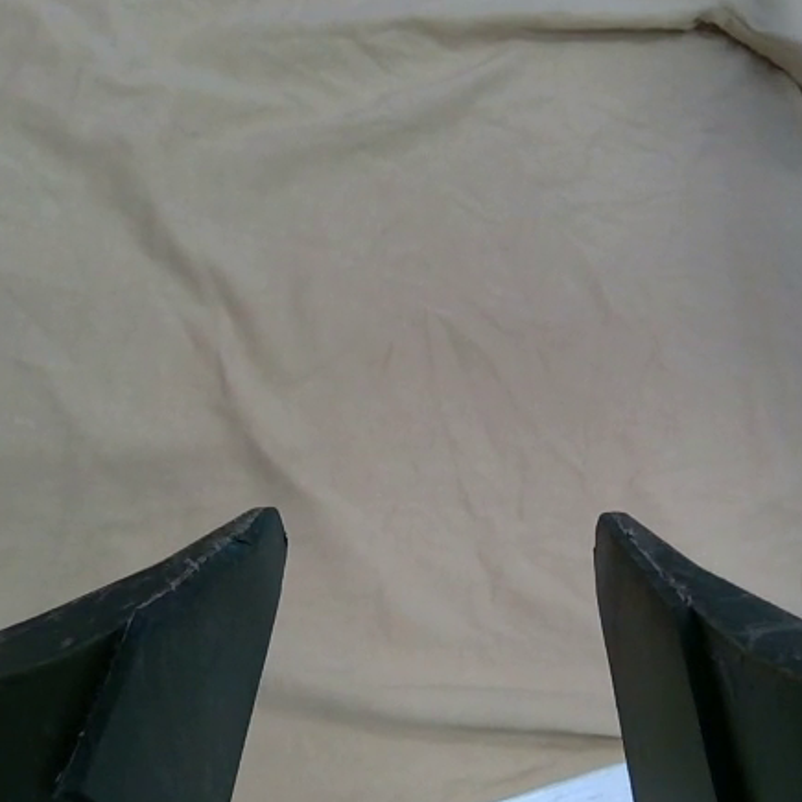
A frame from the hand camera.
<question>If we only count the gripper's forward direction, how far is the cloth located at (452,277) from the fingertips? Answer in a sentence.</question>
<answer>The fingertips would draw level with the cloth located at (452,277) after a forward move of 0.179 metres.</answer>
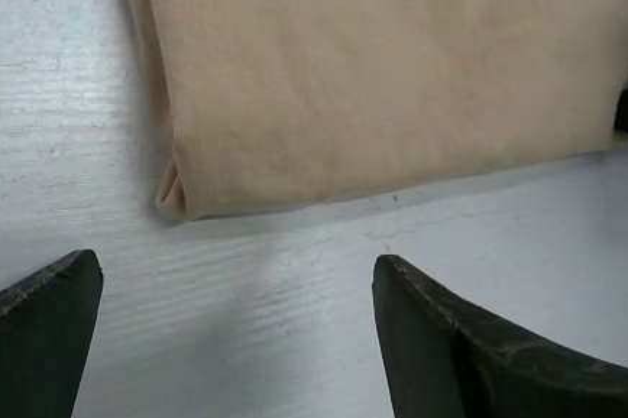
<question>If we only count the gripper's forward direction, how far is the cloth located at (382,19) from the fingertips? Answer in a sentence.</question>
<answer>The fingertips would draw level with the cloth located at (382,19) after a forward move of 0.074 metres.</answer>
